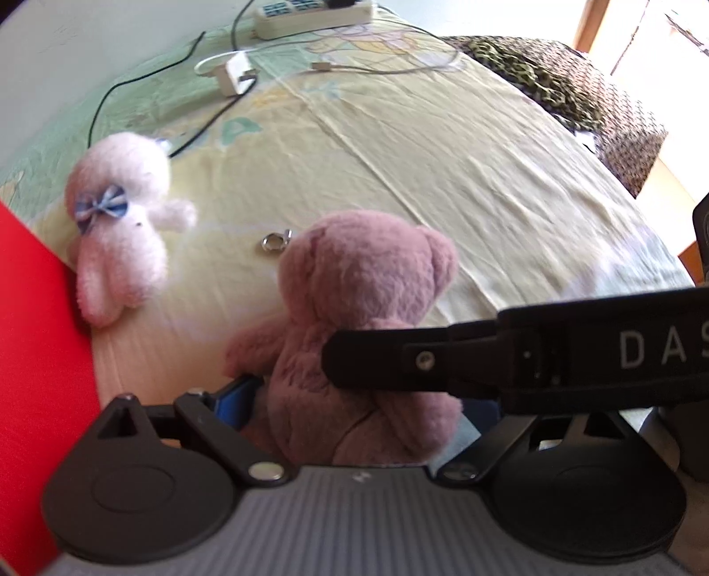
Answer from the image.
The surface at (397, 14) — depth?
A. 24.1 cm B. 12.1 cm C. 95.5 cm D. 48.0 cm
D.
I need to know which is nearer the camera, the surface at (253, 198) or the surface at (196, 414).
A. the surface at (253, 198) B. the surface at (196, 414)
B.
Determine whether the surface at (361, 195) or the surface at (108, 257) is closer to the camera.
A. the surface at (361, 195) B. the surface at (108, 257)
B.
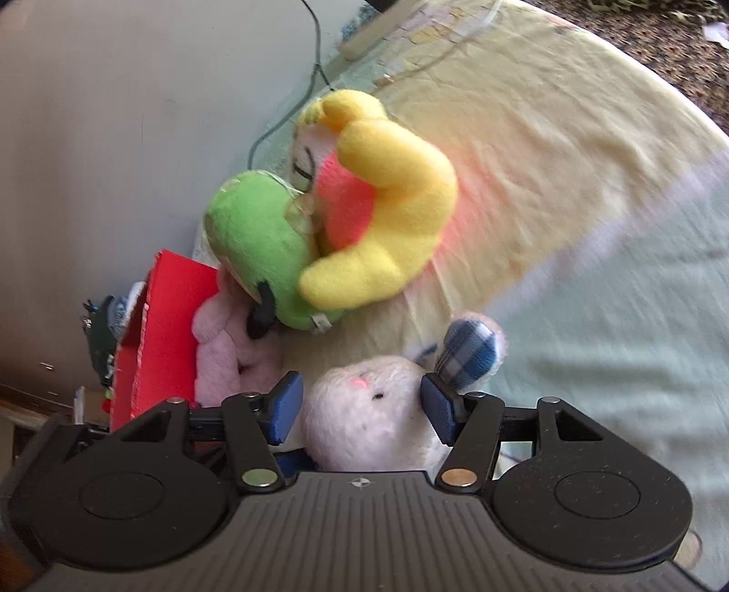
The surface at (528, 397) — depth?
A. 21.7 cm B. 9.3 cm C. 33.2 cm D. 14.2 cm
D.
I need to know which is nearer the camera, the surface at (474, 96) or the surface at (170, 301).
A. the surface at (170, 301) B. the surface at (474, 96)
B.
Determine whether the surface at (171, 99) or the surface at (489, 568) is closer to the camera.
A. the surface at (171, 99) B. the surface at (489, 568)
B.
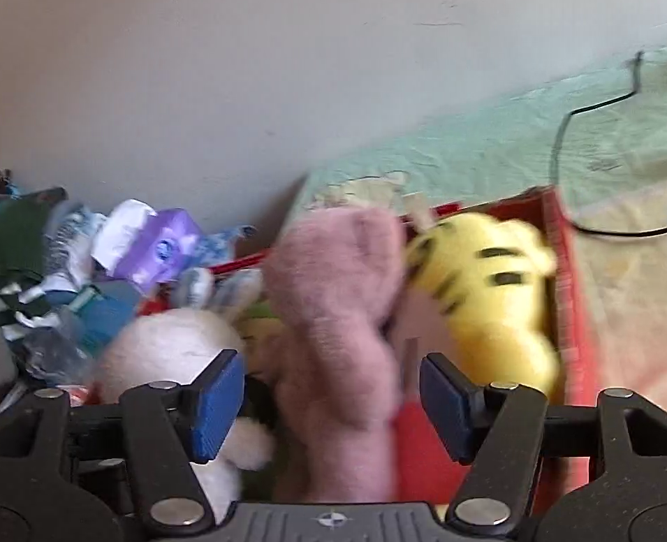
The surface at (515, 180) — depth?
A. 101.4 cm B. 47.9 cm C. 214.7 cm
B.
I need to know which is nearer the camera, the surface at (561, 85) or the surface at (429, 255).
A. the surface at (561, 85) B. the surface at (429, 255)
B.
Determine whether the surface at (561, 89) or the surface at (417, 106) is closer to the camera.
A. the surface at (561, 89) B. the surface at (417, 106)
A.
